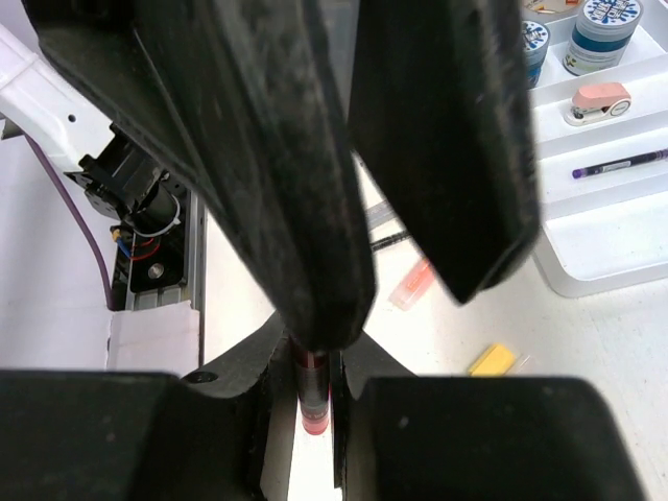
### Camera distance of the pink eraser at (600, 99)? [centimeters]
45.8 centimeters

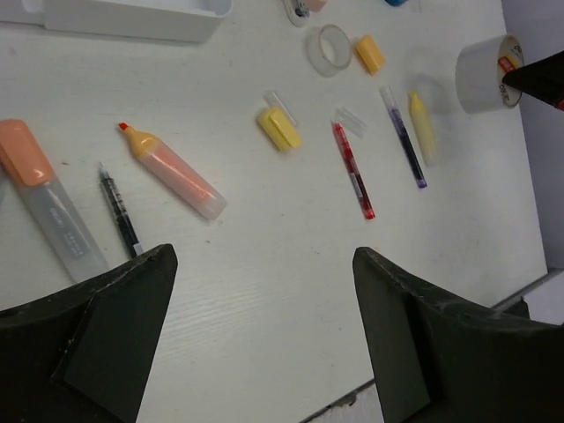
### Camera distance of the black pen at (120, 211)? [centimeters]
25.5 centimeters

